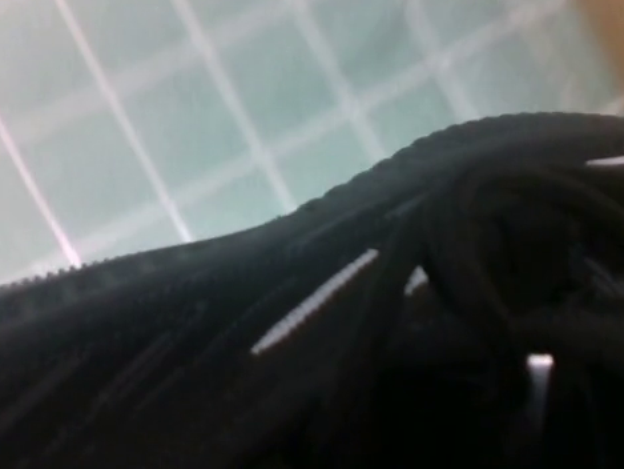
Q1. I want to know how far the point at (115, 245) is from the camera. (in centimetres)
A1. Close to 31.8 centimetres.

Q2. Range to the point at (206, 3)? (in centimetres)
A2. It's roughly 32.8 centimetres from the lens.

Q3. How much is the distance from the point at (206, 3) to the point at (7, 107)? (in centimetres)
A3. Looks like 8.8 centimetres.

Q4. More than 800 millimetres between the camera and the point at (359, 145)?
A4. no

